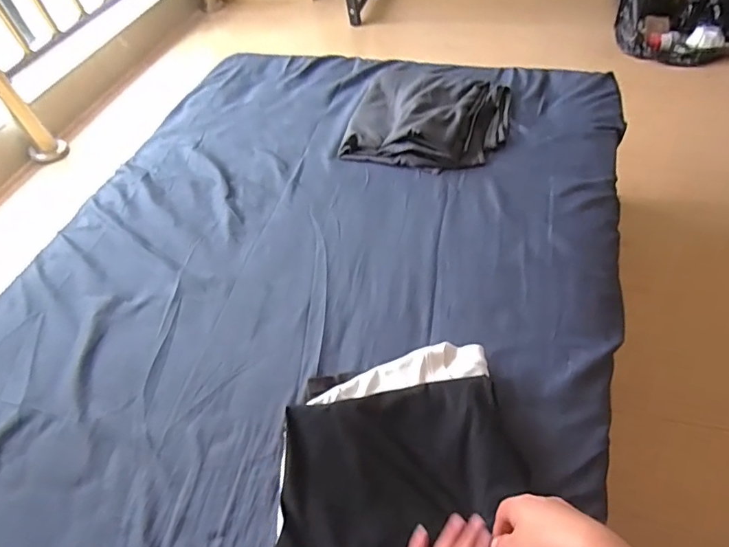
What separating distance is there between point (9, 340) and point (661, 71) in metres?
1.85

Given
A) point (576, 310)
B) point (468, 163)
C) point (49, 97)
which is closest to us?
point (576, 310)

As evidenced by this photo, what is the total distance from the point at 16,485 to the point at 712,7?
2.10m

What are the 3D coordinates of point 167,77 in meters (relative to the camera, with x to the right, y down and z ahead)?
(-0.716, -0.717, 1.965)

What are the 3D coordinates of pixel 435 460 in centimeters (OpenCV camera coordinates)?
(8.2, 21.4, 54.9)

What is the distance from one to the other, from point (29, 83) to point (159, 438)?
1.58 m

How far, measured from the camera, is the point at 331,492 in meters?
0.53

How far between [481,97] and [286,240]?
1.631ft

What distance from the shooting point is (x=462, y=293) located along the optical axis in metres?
0.74

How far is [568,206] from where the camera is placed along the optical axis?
2.663 ft

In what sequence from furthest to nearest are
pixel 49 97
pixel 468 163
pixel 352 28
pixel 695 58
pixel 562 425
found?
pixel 352 28 > pixel 49 97 > pixel 695 58 > pixel 468 163 > pixel 562 425

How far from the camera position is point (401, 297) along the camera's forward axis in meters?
0.76

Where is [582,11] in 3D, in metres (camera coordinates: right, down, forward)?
(0.801, -0.955, 1.811)

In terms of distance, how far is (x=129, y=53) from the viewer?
2.04m

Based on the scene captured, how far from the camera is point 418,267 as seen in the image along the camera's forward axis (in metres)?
0.79

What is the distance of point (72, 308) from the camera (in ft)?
2.77

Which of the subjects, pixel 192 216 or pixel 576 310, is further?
pixel 192 216

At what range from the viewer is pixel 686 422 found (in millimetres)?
867

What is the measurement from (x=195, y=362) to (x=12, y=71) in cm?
145.0

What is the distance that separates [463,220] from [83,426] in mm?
637

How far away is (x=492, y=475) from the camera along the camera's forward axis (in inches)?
20.12

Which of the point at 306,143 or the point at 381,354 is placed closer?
the point at 381,354

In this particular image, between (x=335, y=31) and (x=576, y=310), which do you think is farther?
(x=335, y=31)
